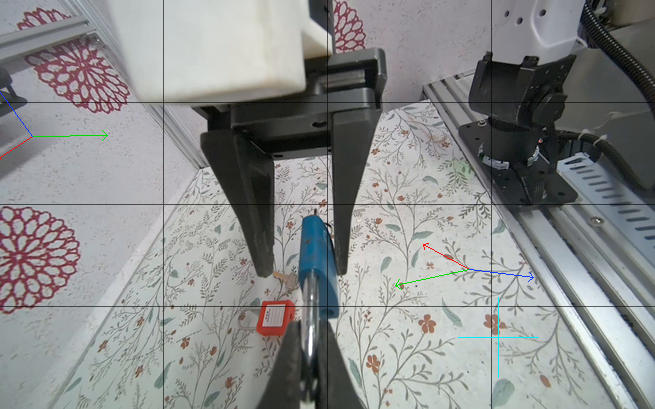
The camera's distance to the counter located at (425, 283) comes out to 11 inches.
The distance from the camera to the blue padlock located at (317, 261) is 4 inches.
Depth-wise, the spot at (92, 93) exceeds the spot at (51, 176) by 4 inches.
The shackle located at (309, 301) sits 3 inches from the camera.
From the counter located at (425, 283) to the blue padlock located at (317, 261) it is 10 inches.
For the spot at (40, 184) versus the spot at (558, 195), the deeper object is the spot at (40, 184).
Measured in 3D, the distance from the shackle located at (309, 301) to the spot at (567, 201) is 15 inches.
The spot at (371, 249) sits 14 inches from the camera.
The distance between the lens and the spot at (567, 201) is 11 inches.
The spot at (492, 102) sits 12 inches from the camera.
